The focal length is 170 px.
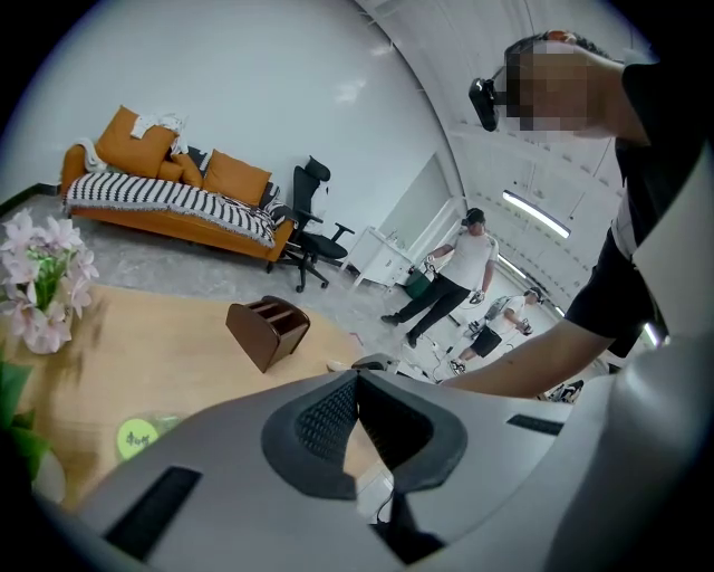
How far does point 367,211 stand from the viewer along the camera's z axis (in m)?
2.25

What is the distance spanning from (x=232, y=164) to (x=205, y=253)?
0.74 metres

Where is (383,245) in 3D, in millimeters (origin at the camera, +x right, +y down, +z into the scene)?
(378, -585, 2263)

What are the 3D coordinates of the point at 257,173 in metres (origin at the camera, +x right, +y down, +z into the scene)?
(-0.842, -0.976, 1.160)

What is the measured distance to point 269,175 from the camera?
125.2 centimetres

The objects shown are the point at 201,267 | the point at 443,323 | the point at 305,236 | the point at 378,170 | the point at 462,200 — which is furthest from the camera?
the point at 443,323

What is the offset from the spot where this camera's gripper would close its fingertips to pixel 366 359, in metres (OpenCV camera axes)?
(0.017, 0.110, 0.257)

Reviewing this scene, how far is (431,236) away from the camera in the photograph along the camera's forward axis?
360.4cm

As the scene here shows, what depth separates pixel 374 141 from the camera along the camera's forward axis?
5.179ft

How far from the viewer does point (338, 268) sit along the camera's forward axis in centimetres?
257.3

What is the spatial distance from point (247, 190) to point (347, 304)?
1.46 m

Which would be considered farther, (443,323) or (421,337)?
(443,323)

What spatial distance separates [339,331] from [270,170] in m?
1.61

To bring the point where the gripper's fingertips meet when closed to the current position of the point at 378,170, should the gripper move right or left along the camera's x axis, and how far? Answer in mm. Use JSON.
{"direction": "right", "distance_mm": 285}

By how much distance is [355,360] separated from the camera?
0.53 m

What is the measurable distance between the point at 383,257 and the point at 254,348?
7.491 feet

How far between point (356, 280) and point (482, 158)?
289.0 cm

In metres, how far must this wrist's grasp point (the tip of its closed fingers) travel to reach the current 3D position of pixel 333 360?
0.40

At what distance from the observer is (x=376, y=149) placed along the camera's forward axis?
1.66 metres

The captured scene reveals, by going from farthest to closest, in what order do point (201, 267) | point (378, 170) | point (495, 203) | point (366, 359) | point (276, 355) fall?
point (495, 203) → point (378, 170) → point (201, 267) → point (366, 359) → point (276, 355)

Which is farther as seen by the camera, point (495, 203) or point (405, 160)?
point (495, 203)

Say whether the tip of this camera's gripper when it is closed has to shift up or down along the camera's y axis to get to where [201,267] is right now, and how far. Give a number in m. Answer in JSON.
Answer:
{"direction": "up", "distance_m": 0.192}

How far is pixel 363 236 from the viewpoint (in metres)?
2.46

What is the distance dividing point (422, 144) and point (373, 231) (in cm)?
149.5

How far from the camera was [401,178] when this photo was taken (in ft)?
7.03

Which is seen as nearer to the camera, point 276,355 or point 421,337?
point 276,355

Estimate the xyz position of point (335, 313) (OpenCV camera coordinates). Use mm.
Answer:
(-191, 241, 1555)
